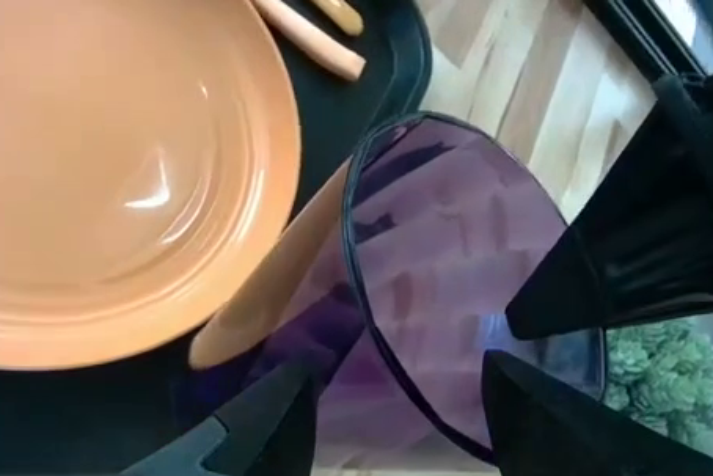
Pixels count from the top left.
Distance the end effector must still advance to draw level with the cup at pixel (443, 291)?
1) 1.4 inches
2) 0.8 inches
3) 0.5 inches
4) 2.3 inches
Answer:
4)
Relative to the gripper, how far over to the left or right is the plate at pixel (60, 173)?
1) left 6.4 inches
2) right 6.4 inches
Answer:
1)
After going 13 inches forward, am I still short of the plate at pixel (60, 173)?
1) No
2) Yes
Answer:
1)
